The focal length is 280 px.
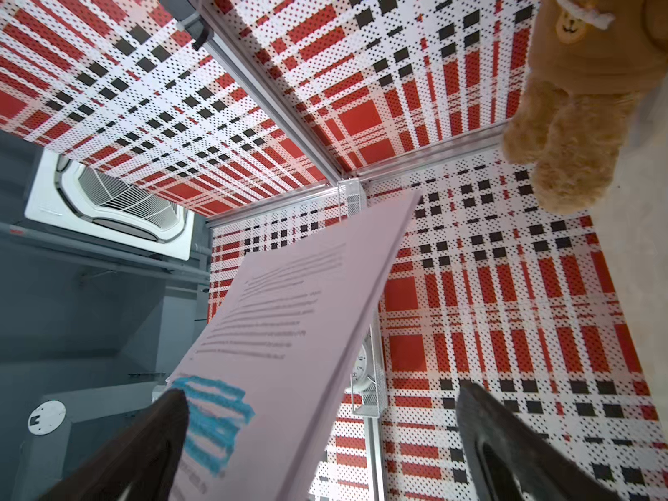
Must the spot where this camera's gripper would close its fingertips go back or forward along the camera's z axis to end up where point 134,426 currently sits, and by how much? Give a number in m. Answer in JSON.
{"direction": "back", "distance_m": 0.022}

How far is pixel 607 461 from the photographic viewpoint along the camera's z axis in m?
0.454

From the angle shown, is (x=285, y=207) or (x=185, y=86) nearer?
(x=185, y=86)

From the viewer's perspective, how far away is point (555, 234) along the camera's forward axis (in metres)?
0.547

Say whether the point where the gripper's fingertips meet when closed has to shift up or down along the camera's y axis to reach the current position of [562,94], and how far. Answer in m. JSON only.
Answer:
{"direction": "up", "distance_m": 0.208}

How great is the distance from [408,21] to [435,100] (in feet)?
0.549

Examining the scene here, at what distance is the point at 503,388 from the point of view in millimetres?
526

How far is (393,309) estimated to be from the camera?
0.638m

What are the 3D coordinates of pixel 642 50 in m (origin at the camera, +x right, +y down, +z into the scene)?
(0.247, -0.150, 0.234)

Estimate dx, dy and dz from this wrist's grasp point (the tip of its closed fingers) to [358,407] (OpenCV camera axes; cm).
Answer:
(4.9, 23.7, 46.0)

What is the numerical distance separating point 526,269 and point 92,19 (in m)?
0.766

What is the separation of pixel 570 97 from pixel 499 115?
32.5 cm

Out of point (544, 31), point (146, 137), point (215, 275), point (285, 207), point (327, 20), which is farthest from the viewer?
point (215, 275)

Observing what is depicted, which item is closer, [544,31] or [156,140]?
[544,31]

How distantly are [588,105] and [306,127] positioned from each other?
1.380ft

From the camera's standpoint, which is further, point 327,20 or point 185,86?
point 185,86

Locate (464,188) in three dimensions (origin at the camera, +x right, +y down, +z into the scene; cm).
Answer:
(28.9, -13.0, 63.5)

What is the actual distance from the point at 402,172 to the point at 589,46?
45.2cm

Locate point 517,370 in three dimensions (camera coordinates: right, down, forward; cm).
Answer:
(32.9, 20.2, 52.4)

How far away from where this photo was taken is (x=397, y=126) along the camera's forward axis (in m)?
0.594

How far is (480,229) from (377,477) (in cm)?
50.8

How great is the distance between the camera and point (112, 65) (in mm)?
391

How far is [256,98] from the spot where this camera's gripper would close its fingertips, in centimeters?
46.2

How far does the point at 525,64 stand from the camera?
0.484m

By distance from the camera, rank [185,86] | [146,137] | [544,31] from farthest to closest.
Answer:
[146,137]
[185,86]
[544,31]

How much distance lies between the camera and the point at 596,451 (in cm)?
46.2

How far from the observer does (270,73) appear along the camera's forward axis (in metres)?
0.449
